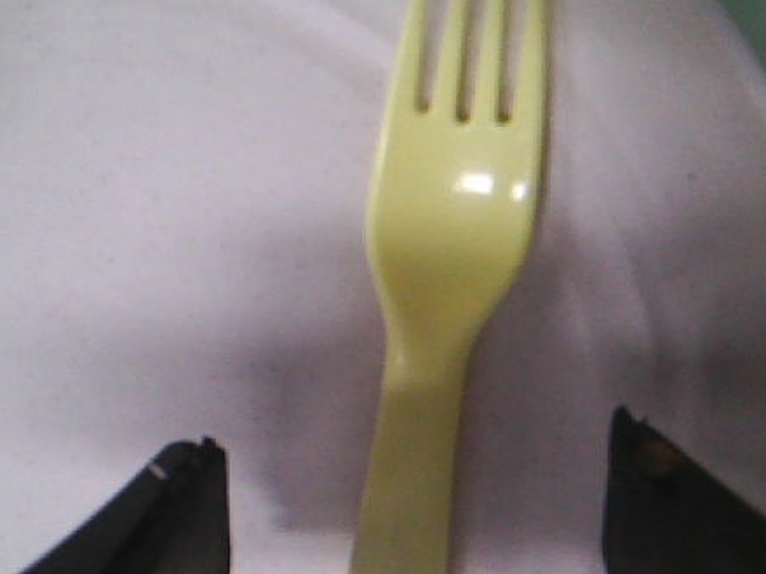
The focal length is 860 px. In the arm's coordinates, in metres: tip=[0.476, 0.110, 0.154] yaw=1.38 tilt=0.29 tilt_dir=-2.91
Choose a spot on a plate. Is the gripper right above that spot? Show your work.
Plate: pixel (115, 268)
Spot straight below the gripper: (431, 450)
Error right in the picture ≈ -0.054 m
Error up in the picture ≈ 0.029 m
Picture right, in the arm's axes = (cos(yaw), sin(yaw)) = (cos(1.38), sin(1.38)) = (0.190, 0.982)
Picture up, in the arm's axes = (-sin(yaw), cos(yaw)) = (-0.982, 0.190)
Move = error right × picture right + error up × picture up = -0.054 × (0.190, 0.982) + 0.029 × (-0.982, 0.190) = (-0.039, -0.048) m
New position = tip + move = (0.476, 0.110) + (-0.039, -0.048) = (0.437, 0.062) m
Distance to move = √((-0.039)² + (-0.048)²) = 0.062 m
Lined up (within 0.02 m)? 0.062 ≥ 0.02, so no
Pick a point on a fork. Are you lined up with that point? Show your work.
Fork: pixel (460, 159)
Spot straight below the gripper: (431, 450)
Error right in the picture ≈ 0.005 m
Error up in the picture ≈ 0.046 m
Picture right, in the arm's axes = (cos(yaw), sin(yaw)) = (cos(1.38), sin(1.38)) = (0.190, 0.982)
Picture up, in the arm's axes = (-sin(yaw), cos(yaw)) = (-0.982, 0.190)
Move = error right × picture right + error up × picture up = 0.005 × (0.190, 0.982) + 0.046 × (-0.982, 0.190) = (-0.044, 0.014) m
New position = tip + move = (0.476, 0.110) + (-0.044, 0.014) = (0.432, 0.124) m
Distance to move = √((-0.044)² + 0.014²) = 0.046 m
Lined up (within 0.02 m)? 0.046 ≥ 0.02, so no
